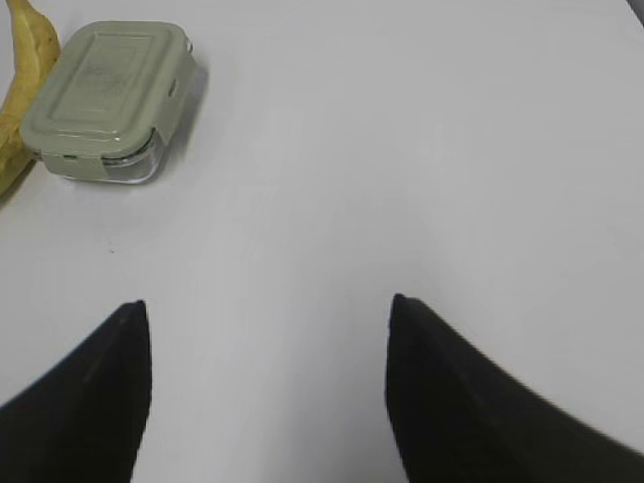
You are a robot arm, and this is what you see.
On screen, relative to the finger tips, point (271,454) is lower.
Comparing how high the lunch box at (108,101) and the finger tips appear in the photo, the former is higher.
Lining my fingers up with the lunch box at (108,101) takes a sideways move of 10.9 cm to the left.
